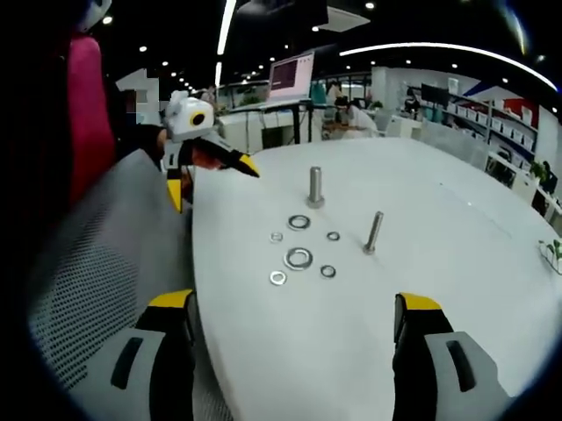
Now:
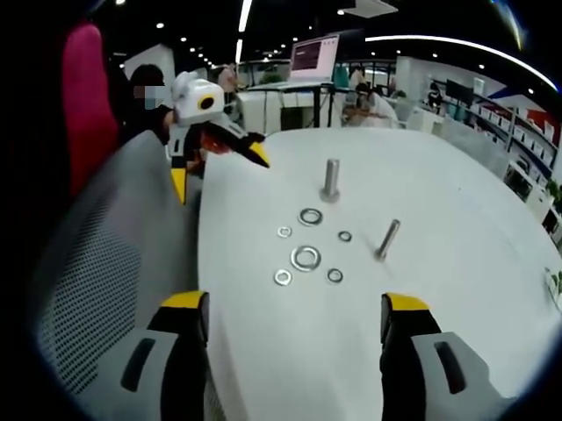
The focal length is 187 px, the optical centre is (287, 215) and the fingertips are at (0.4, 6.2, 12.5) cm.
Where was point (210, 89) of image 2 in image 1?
[200, 106]
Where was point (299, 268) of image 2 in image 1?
[292, 268]
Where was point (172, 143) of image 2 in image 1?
[167, 157]
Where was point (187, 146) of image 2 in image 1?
[181, 160]
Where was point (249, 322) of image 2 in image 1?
[248, 322]
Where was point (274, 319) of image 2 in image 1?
[273, 317]
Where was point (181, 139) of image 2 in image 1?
[175, 154]
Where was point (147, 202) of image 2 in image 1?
[143, 214]
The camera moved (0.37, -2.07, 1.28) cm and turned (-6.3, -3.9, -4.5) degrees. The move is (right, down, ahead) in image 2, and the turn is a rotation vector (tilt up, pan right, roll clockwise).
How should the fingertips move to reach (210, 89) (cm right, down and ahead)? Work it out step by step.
Match in image 1: (200, 106)
Lens distortion: too large to triangulate
Depth by eye ≈ 18.6 cm
Right of the camera ≈ -9.9 cm
Down from the camera ≈ -16.2 cm
Offset = (right, down, depth) - fingertips = (-9.9, -16.2, 18.6) - (0.4, 6.2, 12.5) = (-10.3, -22.4, 6.1) cm
Between the fingers? no
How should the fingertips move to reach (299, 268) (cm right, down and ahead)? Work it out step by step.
Match in image 1: (292, 268)
Lens distortion: small
Corrected for the turn = (292, 268) rotated by (6.3, 3.9, 4.5) degrees = (301, 247)
Parallax in y = 247 - 268 = -21 px
Pixels from centre = 247 - 215 = 32 px
Depth = (focal length * move down - pixels from centre * move ahead) / parallax = (187 * (-2.07) - 32 * 1.28) / (-21) = (-387.09 - 40.96) / (-21) = -428.05 / (-21) = 20.4 cm
Right of the camera ≈ 1.4 cm
Down from the camera ≈ 6.0 cm
Offset = (right, down, depth) - fingertips = (1.4, 6.0, 20.4) - (0.4, 6.2, 12.5) = (1.0, -0.2, 7.9) cm
Between the fingers? no
